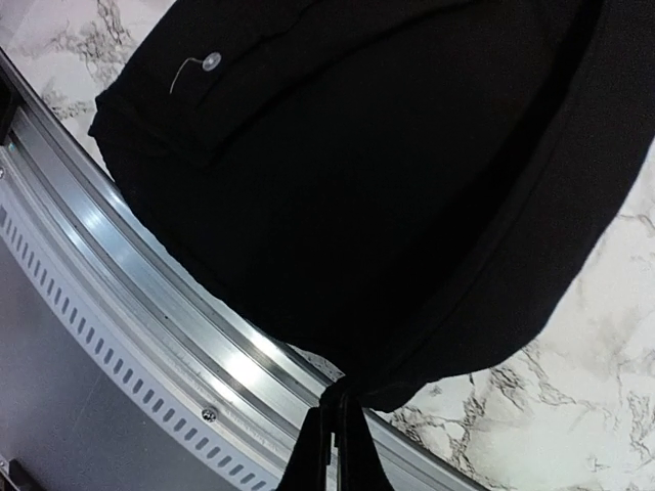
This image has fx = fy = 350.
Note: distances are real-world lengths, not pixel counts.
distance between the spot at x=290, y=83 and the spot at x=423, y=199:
3.5 inches
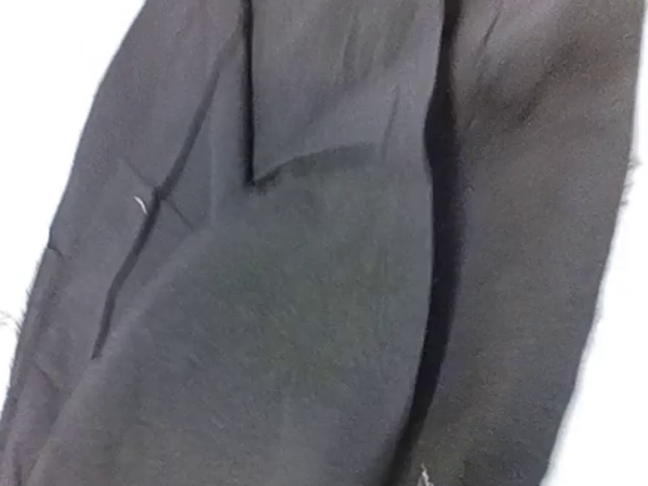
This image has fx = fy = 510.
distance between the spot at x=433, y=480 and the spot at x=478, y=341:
1.9 inches
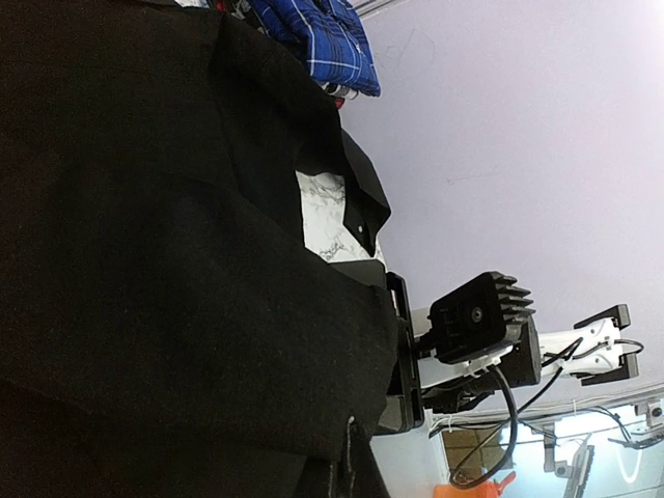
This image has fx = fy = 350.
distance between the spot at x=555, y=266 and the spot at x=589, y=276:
3.2 inches
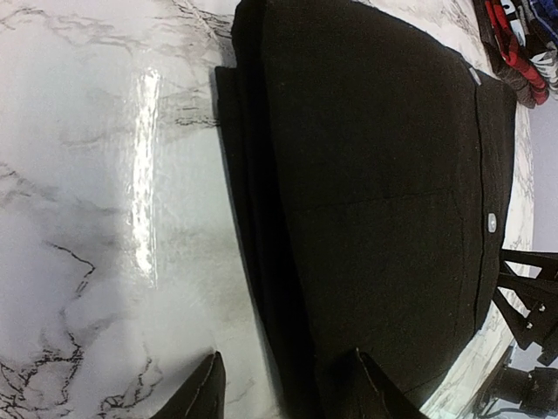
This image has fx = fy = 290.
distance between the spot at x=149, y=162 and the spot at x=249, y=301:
2.3 inches
